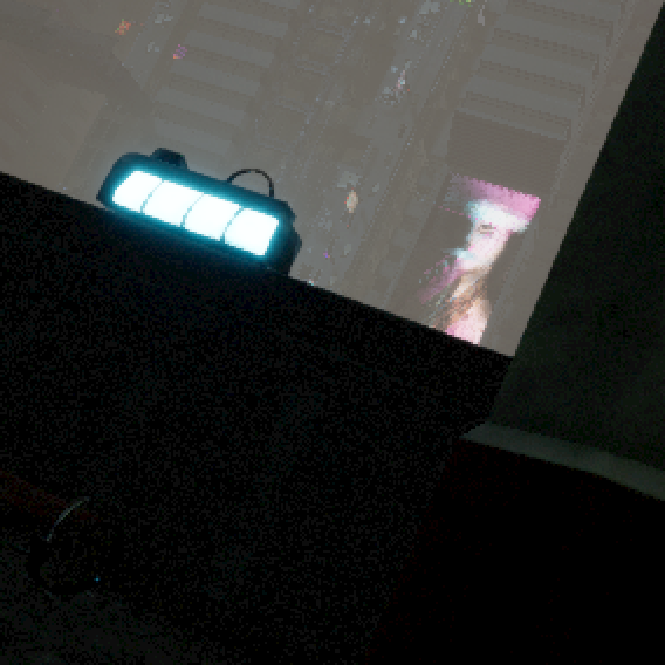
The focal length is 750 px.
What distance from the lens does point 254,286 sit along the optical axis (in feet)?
14.8

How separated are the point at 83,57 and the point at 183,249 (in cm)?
7150

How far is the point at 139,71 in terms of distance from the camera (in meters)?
76.4

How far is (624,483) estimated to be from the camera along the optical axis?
1017mm

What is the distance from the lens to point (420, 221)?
63.4 m

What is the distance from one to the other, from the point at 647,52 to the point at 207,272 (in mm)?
3471

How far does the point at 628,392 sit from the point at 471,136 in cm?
6436

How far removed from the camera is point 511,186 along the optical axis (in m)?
62.3

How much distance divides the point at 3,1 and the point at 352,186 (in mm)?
27495

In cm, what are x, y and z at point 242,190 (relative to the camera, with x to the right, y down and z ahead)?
(-52, -83, 476)

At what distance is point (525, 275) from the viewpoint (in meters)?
62.6

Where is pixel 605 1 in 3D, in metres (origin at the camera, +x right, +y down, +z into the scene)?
(22.20, -26.29, 62.29)

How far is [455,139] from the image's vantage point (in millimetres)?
63256

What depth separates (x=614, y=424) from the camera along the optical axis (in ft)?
3.55

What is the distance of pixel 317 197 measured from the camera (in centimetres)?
6875

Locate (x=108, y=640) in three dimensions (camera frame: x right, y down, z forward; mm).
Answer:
(-949, 1326, 3170)

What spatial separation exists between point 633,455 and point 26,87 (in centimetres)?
8986
